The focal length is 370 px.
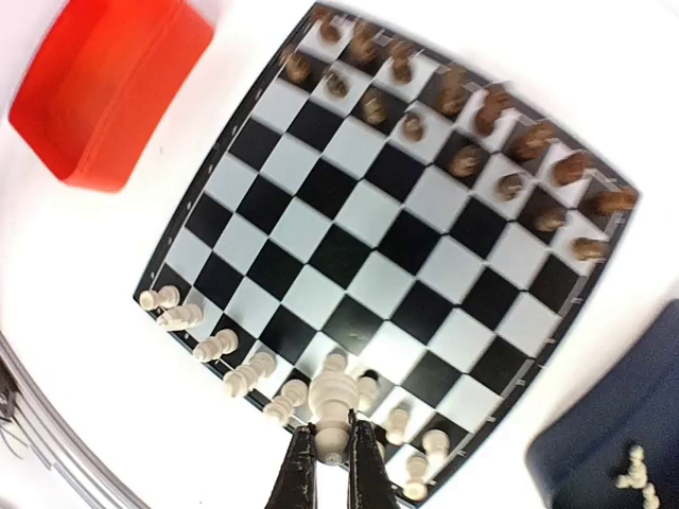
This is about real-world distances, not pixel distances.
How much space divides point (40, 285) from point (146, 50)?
0.282 meters

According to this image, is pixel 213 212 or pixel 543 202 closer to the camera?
pixel 543 202

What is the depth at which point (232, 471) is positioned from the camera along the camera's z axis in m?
0.267

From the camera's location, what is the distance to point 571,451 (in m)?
0.174

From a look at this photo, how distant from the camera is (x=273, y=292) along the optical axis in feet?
0.790

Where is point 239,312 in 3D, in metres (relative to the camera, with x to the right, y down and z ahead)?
(-0.064, 0.040, 0.246)

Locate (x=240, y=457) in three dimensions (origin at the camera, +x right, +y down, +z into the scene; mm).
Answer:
(-76, 169, 265)

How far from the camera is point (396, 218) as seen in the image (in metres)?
0.223

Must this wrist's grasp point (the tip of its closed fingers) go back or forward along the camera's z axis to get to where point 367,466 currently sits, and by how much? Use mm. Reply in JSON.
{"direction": "back", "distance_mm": 23}

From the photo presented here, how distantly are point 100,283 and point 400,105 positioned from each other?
0.299 m

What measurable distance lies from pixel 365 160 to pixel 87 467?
0.428 metres

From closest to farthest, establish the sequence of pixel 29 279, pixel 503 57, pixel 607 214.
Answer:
pixel 607 214 < pixel 503 57 < pixel 29 279

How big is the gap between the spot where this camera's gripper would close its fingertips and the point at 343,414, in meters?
0.009

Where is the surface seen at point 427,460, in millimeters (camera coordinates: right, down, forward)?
(66, 142, 219)

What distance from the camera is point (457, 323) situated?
0.216 m

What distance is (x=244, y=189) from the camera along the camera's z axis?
9.65 inches

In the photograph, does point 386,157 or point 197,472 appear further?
point 197,472

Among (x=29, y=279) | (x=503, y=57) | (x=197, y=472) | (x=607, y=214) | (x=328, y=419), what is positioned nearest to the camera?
(x=328, y=419)

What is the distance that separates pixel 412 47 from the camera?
0.722 feet

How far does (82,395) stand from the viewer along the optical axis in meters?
0.306

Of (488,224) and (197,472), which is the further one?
(197,472)

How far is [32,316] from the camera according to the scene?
0.323 m

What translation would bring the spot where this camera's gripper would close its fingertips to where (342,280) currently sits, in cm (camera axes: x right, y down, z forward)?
(0.7, -3.6, 13.8)

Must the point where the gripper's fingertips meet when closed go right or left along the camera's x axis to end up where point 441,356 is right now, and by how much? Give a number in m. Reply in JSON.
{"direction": "right", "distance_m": 0.070}

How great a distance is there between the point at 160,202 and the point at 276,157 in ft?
0.370

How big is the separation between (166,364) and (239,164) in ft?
0.579

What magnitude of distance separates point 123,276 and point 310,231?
7.15 inches
